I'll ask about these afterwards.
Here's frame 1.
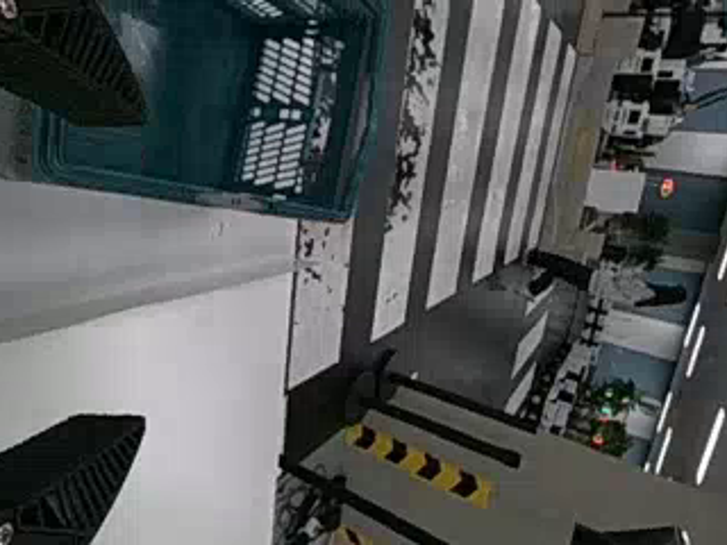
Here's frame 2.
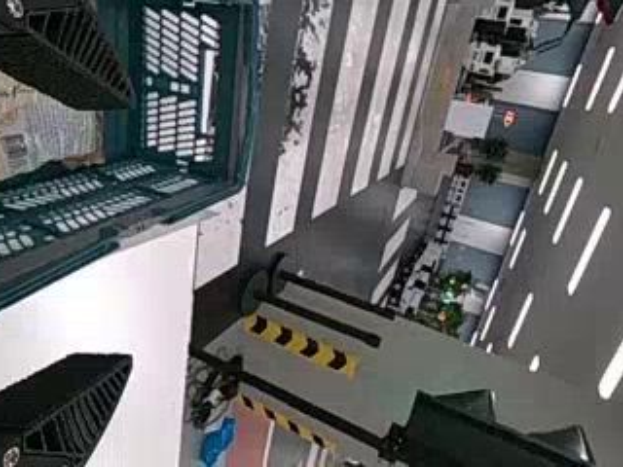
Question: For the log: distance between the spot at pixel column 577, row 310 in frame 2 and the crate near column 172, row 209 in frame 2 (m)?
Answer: Roughly 6.19 m

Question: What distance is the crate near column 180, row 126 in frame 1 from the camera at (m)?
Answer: Roughly 0.47 m

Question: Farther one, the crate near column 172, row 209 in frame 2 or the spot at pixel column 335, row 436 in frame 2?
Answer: The spot at pixel column 335, row 436 in frame 2

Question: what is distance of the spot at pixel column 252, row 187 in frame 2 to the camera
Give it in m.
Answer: Roughly 2.39 m

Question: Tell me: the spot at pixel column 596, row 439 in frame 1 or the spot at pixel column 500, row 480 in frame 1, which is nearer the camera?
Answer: The spot at pixel column 500, row 480 in frame 1

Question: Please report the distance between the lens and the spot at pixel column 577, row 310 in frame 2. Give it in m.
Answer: Roughly 5.43 m

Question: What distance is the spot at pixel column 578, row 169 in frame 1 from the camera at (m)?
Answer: Roughly 6.93 m

